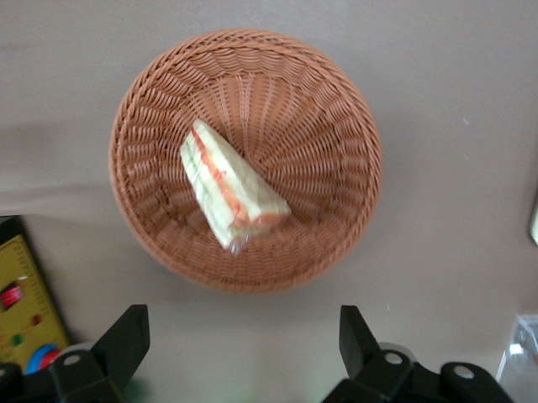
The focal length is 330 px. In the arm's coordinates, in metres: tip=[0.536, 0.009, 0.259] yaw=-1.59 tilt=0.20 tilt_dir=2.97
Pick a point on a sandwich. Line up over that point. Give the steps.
Sandwich: pixel (229, 186)
Going straight down, the gripper lands at: (261, 209)
Offset right in the picture ≈ -0.030 m
Offset up in the picture ≈ 0.016 m
Picture right, in the arm's axes = (cos(yaw), sin(yaw)) = (cos(-1.59), sin(-1.59)) = (-0.019, -1.000)
Picture up, in the arm's axes = (-sin(yaw), cos(yaw)) = (1.000, -0.019)
Move = offset right × picture right + offset up × picture up = -0.030 × (-0.019, -1.000) + 0.016 × (1.000, -0.019) = (0.017, 0.030) m
Goal = tip + move = (0.536, 0.009) + (0.017, 0.030) = (0.553, 0.039) m
Length of the move = √(0.017² + 0.030²) = 0.034 m
Lined up before moving (within 0.02 m)? 0.034 ≥ 0.02, so no
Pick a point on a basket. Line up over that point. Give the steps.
Basket: pixel (336, 126)
Going straight down, the gripper lands at: (261, 209)
Offset right in the picture ≈ 0.081 m
Offset up in the picture ≈ 0.061 m
Picture right, in the arm's axes = (cos(yaw), sin(yaw)) = (cos(-1.59), sin(-1.59)) = (-0.019, -1.000)
Picture up, in the arm's axes = (-sin(yaw), cos(yaw)) = (1.000, -0.019)
Move = offset right × picture right + offset up × picture up = 0.081 × (-0.019, -1.000) + 0.061 × (1.000, -0.019) = (0.059, -0.082) m
Goal = tip + move = (0.536, 0.009) + (0.059, -0.082) = (0.595, -0.073) m
Length of the move = √(0.059² + (-0.082)²) = 0.101 m
Lined up before moving (within 0.02 m)? 0.101 ≥ 0.02, so no
